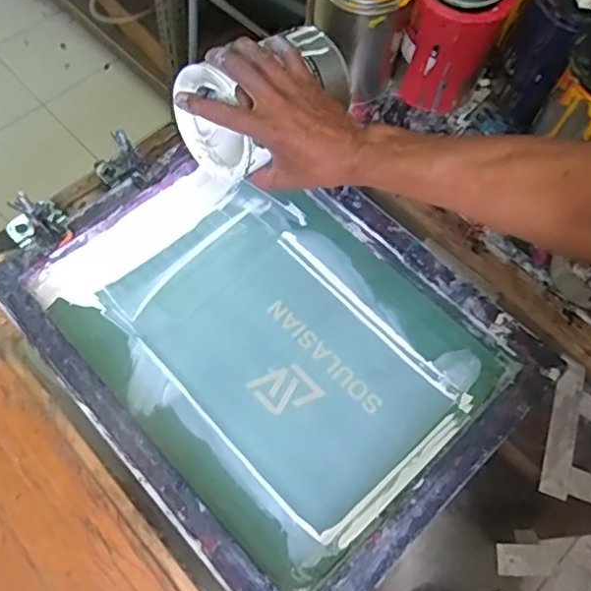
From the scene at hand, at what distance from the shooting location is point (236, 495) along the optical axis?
20.79 inches

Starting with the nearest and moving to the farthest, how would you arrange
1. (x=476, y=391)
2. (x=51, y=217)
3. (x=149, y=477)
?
1. (x=149, y=477)
2. (x=476, y=391)
3. (x=51, y=217)

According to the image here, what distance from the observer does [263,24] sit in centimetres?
100.5

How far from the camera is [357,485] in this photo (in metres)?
0.531

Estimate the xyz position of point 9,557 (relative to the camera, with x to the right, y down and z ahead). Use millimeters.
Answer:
(-250, 228, 514)

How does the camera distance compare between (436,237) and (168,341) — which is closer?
(168,341)

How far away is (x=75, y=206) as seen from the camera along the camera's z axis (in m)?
0.664

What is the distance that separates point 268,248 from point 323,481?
243 millimetres

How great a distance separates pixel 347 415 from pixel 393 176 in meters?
0.228

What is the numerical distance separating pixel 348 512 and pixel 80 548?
9.45 inches

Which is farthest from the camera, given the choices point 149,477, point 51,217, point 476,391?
point 51,217

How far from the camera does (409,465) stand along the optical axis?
0.539 metres

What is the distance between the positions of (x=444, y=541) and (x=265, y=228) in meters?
0.856

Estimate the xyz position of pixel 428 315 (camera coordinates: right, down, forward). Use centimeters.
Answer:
(13.3, 1.9, 58.7)

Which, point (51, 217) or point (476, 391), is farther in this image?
point (51, 217)

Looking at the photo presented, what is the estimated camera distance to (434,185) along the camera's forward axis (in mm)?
463

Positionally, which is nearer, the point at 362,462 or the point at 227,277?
the point at 362,462

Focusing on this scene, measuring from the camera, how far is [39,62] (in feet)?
5.603

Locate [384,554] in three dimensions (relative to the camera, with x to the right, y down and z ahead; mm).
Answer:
(72, 210, 481)

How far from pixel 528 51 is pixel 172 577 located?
668 mm

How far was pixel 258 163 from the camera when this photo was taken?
0.534 metres

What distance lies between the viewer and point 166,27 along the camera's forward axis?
1283mm

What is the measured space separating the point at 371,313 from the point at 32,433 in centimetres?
34.9
